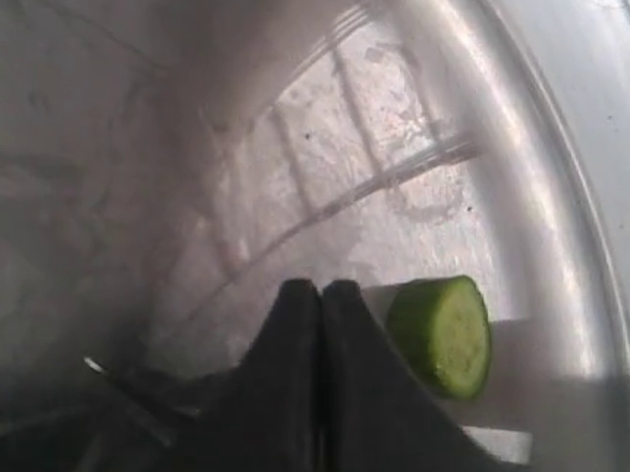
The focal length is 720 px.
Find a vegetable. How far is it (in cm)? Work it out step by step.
Position in the image: (444, 333)
Edge pixels: (438, 279), (438, 395)
Size in the image = 395 - 279 = 116 px
Physical size ~ 2.5 cm
Depth = focal length * physical size / size in the image = 720 * 2.5 / 116 = 15.5 cm
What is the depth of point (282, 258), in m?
0.154
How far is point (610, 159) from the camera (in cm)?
24.1
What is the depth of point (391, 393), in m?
0.082
